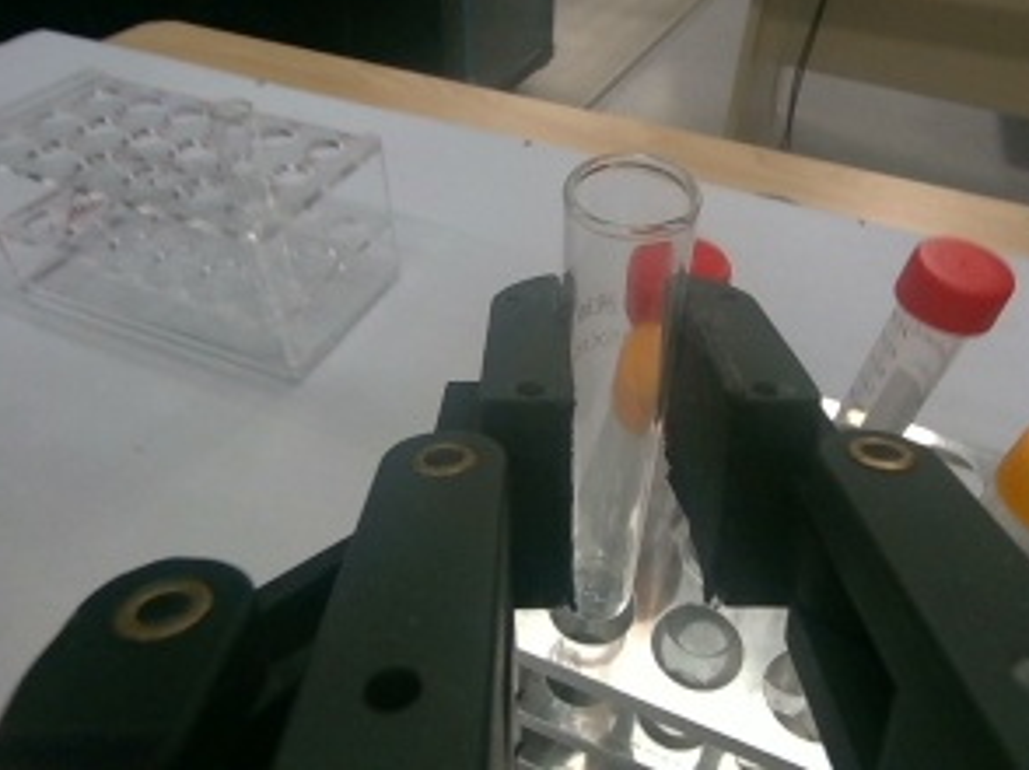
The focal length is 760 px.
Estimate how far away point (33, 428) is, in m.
0.285
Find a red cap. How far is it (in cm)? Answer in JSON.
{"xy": [957, 285], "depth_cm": 15.2}
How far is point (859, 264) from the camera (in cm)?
38.9
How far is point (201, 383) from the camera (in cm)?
30.7
